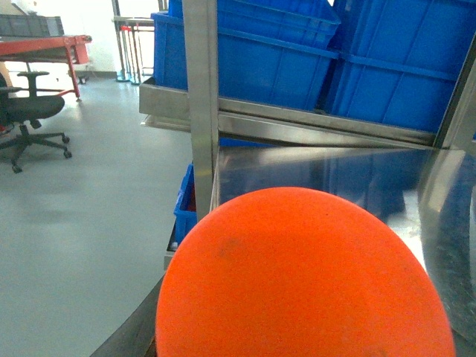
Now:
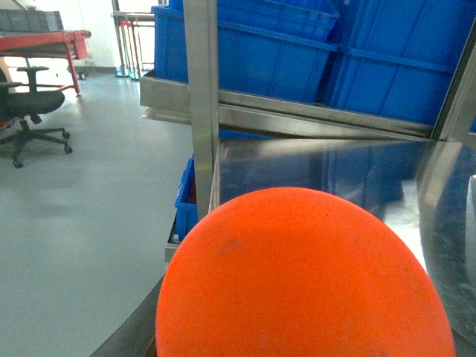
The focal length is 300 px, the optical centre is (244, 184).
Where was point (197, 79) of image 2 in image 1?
[197, 85]
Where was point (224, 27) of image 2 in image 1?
[224, 34]
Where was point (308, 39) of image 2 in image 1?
[309, 46]
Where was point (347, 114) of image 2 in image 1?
[349, 122]
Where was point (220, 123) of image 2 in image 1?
[220, 131]
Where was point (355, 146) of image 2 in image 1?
[357, 154]
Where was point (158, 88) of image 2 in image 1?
[157, 95]
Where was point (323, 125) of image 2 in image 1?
[325, 133]
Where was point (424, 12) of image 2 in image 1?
[426, 19]
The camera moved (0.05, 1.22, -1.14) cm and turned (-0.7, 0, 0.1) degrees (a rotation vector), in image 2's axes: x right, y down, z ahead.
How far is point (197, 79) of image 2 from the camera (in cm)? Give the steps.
Match in image 1: (197, 85)
Lens distortion: small
Corrected for the turn = (197, 85) rotated by (0.7, 0, -0.1) degrees = (197, 81)
Parallax in y = 81 - 79 = 2 px, too small to triangulate
Depth: about 65.8 cm
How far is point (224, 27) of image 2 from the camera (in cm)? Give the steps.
Match in image 1: (224, 34)
Lens distortion: small
Corrected for the turn = (224, 34) rotated by (0.7, 0, -0.1) degrees = (224, 29)
Parallax in y = 29 - 27 = 2 px, too small to triangulate
Depth: about 73.4 cm
